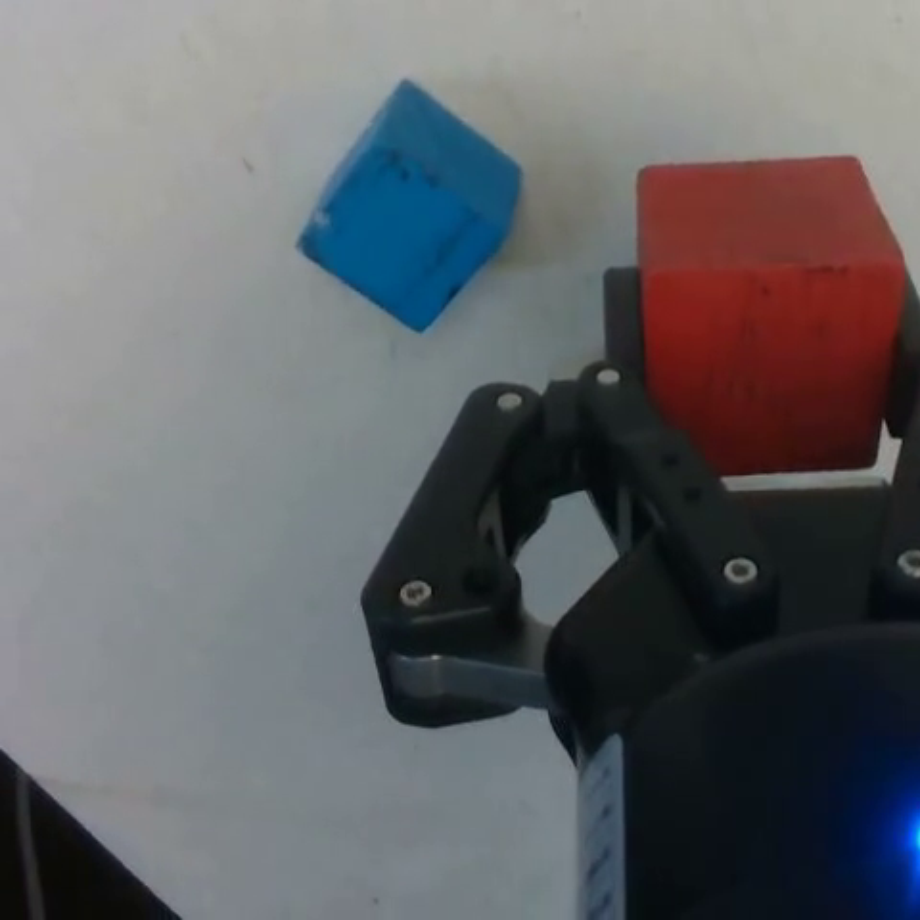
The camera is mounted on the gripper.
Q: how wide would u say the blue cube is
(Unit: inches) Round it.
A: 2 in
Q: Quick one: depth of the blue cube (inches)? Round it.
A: 14 in
